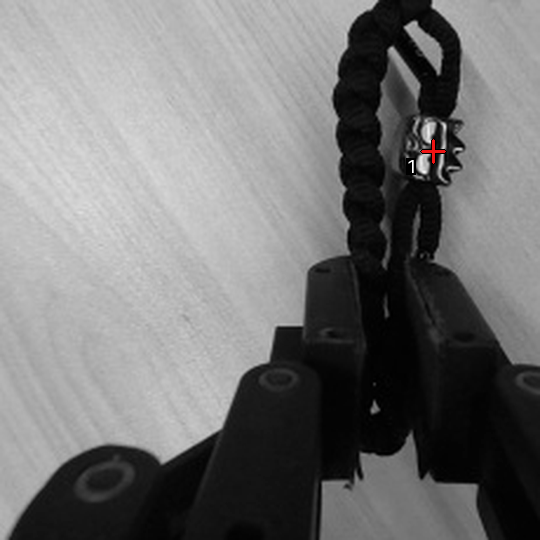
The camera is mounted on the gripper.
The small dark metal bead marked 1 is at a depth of 9 cm.
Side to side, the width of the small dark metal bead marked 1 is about 1 cm.
